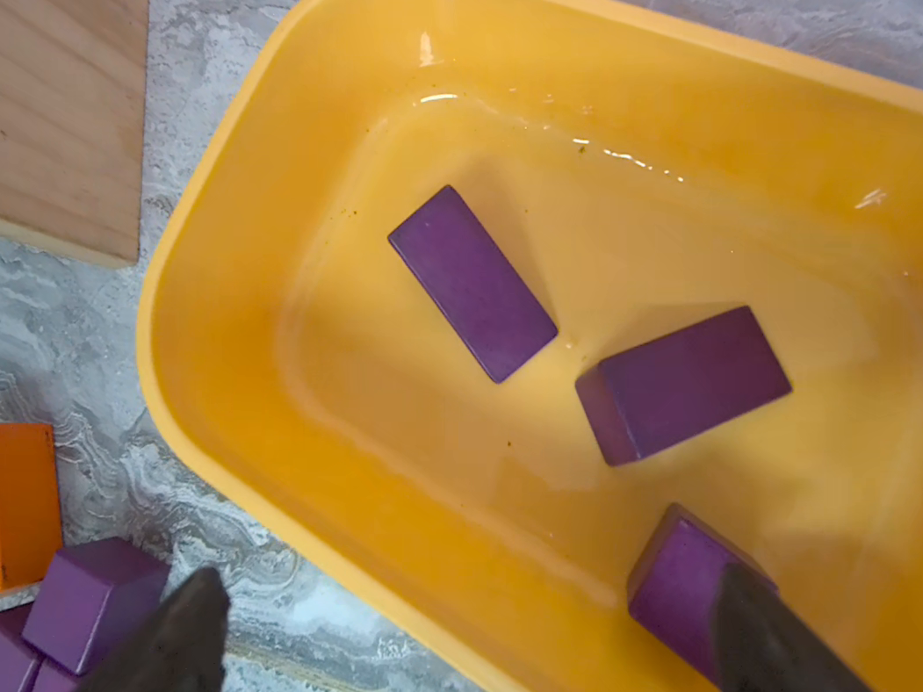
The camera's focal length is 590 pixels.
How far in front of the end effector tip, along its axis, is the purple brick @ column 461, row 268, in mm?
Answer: 125 millimetres
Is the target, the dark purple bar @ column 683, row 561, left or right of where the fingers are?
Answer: right
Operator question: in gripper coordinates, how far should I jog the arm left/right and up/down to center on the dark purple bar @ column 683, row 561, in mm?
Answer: right: 61 millimetres; down: 53 millimetres
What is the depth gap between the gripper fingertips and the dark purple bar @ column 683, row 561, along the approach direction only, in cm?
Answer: 5.0 centimetres
